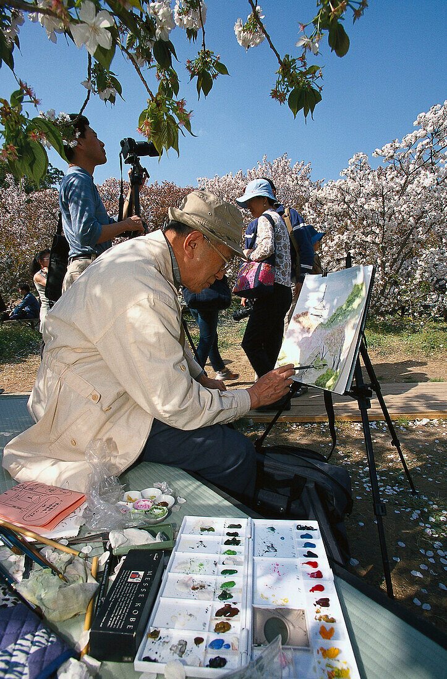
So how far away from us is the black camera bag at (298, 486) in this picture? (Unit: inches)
42.8 in
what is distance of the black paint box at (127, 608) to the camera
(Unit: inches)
28.1 in
